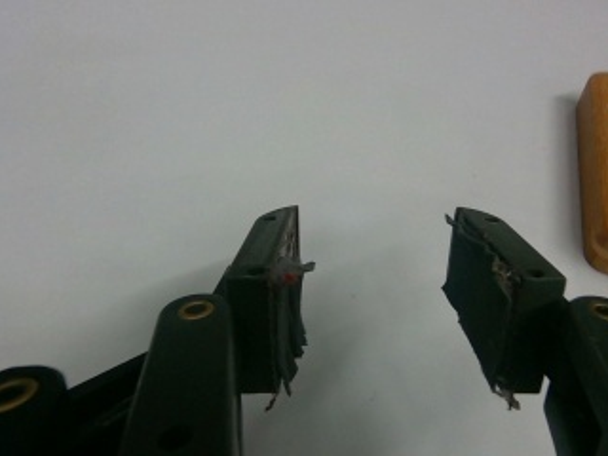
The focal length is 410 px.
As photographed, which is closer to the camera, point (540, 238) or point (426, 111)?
point (540, 238)

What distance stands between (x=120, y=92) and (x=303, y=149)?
84 mm

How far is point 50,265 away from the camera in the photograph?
0.139m

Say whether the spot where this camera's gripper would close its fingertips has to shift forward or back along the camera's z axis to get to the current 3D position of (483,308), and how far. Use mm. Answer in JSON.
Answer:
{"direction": "back", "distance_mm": 27}

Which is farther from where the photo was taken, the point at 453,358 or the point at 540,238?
the point at 540,238

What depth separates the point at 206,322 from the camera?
6.7cm

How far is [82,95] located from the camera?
18.3cm

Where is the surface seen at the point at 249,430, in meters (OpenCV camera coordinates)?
(-0.015, 0.057, 0.118)

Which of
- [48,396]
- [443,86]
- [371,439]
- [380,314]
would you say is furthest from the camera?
[443,86]

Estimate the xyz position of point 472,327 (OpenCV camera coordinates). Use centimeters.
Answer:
(3.8, 2.2, 8.9)

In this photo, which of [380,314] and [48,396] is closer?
[48,396]

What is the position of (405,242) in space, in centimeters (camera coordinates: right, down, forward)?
(4.0, 0.6, 15.9)

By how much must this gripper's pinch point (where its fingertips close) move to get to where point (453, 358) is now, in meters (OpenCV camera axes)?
(0.031, 0.042, 0.025)

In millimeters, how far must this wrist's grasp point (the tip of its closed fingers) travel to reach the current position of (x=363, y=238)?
48

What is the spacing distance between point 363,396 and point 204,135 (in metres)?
0.121

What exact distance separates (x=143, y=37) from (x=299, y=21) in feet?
0.274

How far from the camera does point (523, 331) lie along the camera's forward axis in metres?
0.072

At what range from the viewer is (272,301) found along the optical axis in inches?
2.97

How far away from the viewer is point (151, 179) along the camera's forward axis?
0.533ft

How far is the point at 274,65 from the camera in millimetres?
210

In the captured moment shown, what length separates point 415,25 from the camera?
24.8 centimetres

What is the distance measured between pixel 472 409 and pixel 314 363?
0.171 ft

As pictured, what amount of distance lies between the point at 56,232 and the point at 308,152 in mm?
98

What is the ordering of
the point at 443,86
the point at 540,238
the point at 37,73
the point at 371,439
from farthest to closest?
the point at 443,86, the point at 37,73, the point at 540,238, the point at 371,439

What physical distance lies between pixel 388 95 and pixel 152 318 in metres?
0.151

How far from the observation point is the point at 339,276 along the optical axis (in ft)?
0.484

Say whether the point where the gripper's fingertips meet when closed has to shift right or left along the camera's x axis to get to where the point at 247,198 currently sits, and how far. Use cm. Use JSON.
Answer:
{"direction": "left", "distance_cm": 4.1}
